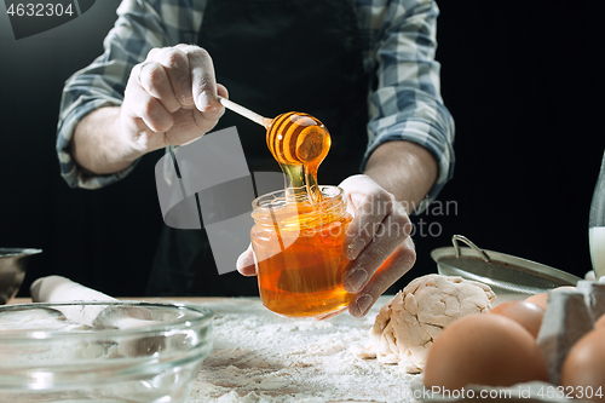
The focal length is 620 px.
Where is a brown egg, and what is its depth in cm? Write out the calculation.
Pixel: (483, 355)
Edge pixels: (426, 360), (540, 351)
Span in the image = sqrt((540 - 426)**2 + (360 - 351)**2) = 114 px
Actual span ~ 5.3 cm
Depth = focal length * actual span / span in the image = 620 * 5.3 / 114 = 28.8 cm
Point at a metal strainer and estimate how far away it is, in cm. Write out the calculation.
Pixel: (499, 270)
Edge pixels: (431, 253), (575, 285)
Span in the image = sqrt((575 - 431)**2 + (285 - 253)**2) = 148 px
Actual span ~ 14.9 cm
Depth = focal length * actual span / span in the image = 620 * 14.9 / 148 = 62.4 cm
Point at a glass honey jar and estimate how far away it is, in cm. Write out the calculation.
Pixel: (301, 251)
Edge pixels: (297, 189), (305, 316)
Span in the image = sqrt((305 - 297)**2 + (316 - 189)**2) = 127 px
Actual span ~ 9.2 cm
Depth = focal length * actual span / span in the image = 620 * 9.2 / 127 = 44.9 cm
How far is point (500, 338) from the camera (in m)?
0.290
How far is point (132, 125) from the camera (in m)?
0.617
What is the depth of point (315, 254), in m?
0.443
